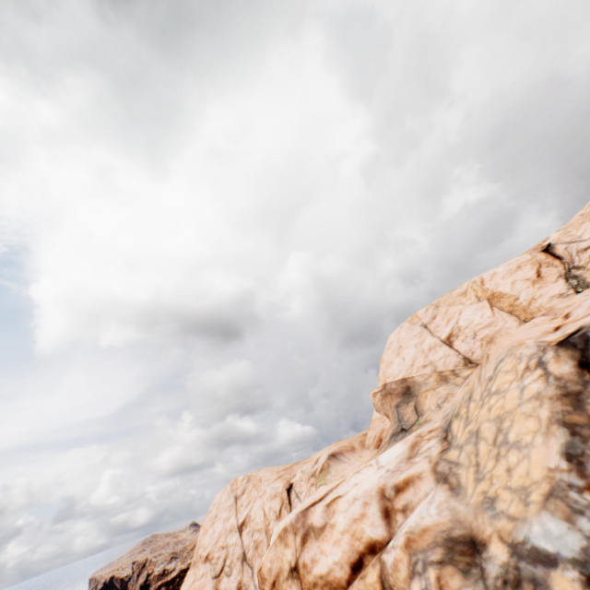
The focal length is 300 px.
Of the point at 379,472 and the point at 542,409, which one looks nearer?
the point at 542,409

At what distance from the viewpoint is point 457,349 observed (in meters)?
32.1

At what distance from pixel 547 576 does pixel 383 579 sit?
18.8 ft

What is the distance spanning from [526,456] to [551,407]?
1746 mm

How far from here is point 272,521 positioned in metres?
35.8

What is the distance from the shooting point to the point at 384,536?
12156 mm

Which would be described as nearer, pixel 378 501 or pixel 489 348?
pixel 378 501

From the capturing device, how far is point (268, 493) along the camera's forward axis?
1500 inches

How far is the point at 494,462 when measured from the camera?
1022cm

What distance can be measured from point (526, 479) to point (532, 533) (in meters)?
1.40

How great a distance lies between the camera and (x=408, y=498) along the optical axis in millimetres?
12289

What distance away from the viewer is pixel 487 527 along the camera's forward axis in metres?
9.20

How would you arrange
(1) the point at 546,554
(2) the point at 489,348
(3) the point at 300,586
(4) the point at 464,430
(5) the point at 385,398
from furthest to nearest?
1. (5) the point at 385,398
2. (2) the point at 489,348
3. (3) the point at 300,586
4. (4) the point at 464,430
5. (1) the point at 546,554

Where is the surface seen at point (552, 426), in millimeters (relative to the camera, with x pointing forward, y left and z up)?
(8961, -7827, -3990)

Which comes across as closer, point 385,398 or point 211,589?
point 385,398

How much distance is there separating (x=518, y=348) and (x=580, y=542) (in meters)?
6.69

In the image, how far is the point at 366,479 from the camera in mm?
14156

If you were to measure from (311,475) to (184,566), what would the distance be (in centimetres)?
7258

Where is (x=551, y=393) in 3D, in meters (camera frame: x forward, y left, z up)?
(9.54, -8.30, -3.17)

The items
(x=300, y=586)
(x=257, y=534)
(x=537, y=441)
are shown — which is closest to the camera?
(x=537, y=441)

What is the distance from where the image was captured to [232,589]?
1480 inches

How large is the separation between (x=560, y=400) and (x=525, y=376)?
1552mm

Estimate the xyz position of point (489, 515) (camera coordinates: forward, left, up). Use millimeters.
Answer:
(9336, -6170, -6987)
